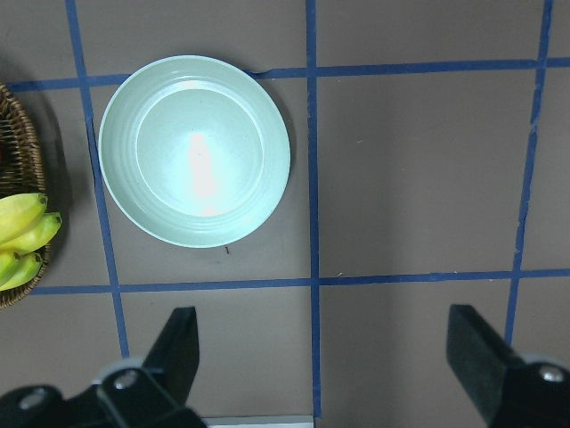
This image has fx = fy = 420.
gripper to the plate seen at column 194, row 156: go left or go right?
Answer: left
Is the plate still farther away than 15 cm along the line the tool tip is pointing?
Answer: yes
up or down, end-effector frame, gripper line to the plate, how far
Round it.
Answer: 4 cm up
